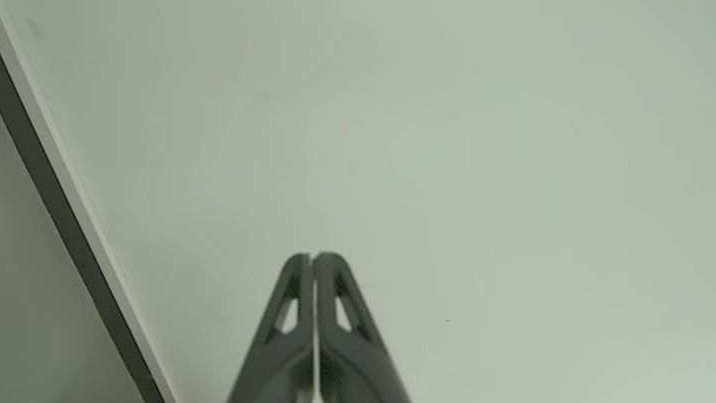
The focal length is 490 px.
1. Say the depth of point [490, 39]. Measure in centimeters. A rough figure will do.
55
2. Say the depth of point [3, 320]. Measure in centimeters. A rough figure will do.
56
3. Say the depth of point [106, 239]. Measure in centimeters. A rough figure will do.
72
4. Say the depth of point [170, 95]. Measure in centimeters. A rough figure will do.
59
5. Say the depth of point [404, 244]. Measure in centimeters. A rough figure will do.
71
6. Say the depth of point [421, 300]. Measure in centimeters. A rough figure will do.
77
